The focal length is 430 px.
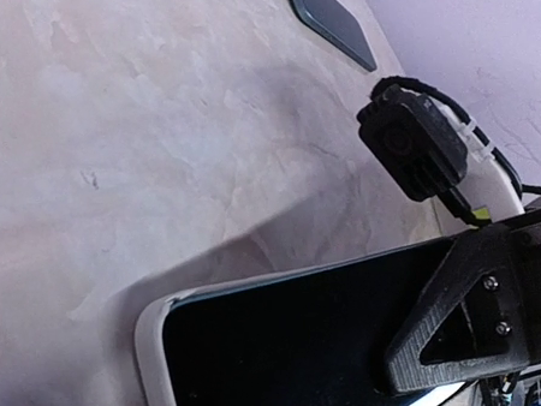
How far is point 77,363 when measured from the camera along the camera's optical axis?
10.0cm

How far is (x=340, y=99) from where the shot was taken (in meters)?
0.320

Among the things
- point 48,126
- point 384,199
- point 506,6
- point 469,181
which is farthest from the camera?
point 506,6

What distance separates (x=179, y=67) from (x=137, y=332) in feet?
0.381

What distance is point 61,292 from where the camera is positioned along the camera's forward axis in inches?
4.10

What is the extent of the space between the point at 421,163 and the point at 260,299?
11.1cm

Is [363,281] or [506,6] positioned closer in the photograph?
[363,281]

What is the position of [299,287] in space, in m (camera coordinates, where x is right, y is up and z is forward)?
(0.010, -0.028, 0.138)

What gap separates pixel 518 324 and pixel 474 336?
22 mm

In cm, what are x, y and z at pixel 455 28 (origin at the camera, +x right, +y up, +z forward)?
(29.1, 27.5, 58.8)

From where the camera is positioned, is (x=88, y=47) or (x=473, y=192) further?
(x=473, y=192)

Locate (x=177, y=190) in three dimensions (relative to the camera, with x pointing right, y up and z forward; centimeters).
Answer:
(-3.4, 0.5, 15.3)

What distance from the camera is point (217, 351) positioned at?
0.118m

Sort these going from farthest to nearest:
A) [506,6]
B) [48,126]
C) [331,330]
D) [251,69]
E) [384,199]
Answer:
[506,6] > [384,199] > [251,69] > [331,330] > [48,126]

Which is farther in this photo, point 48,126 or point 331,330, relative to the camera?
point 331,330

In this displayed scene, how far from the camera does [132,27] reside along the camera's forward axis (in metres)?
0.164

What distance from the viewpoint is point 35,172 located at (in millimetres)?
110

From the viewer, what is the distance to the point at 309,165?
0.787 feet

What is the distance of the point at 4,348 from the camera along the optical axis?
0.281 ft

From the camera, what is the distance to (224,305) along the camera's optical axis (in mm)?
124

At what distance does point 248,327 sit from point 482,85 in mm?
620

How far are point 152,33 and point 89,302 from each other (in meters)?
0.121

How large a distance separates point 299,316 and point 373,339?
3.4cm
